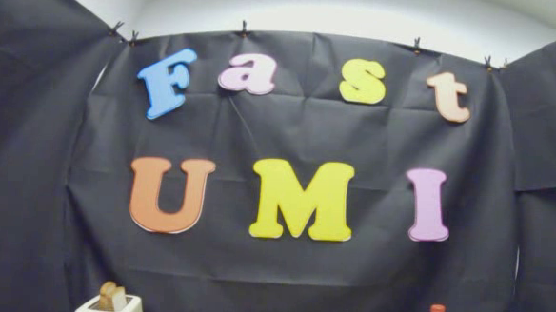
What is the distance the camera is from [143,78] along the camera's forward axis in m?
1.21

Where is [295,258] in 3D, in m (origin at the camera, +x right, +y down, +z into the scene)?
(0.056, 0.394, 0.983)

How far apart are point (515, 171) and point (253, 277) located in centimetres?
114.2

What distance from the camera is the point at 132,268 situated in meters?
0.95

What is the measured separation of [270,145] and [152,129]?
1.541 ft

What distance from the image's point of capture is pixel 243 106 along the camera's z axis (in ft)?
3.79

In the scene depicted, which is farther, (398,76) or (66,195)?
(398,76)

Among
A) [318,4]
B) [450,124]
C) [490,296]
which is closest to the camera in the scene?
[490,296]

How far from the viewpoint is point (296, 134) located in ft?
3.67

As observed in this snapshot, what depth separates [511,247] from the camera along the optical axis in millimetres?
877

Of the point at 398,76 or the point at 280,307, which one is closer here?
the point at 280,307

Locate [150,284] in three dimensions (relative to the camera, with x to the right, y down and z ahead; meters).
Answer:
(-0.475, 0.491, 0.939)

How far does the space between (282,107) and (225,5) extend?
0.81 m

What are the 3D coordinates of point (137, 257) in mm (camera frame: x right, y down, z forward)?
(-520, 380, 967)

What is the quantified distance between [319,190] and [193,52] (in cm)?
86.7

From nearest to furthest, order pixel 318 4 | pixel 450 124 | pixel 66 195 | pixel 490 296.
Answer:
pixel 490 296 → pixel 66 195 → pixel 450 124 → pixel 318 4

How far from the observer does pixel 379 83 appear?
1184 millimetres

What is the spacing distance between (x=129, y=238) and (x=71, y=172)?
0.40m

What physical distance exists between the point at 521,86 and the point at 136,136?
5.266 ft

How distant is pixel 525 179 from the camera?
0.92 meters

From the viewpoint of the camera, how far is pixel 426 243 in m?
0.97

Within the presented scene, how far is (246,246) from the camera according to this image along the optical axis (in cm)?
99.9

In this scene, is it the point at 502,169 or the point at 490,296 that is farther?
the point at 502,169
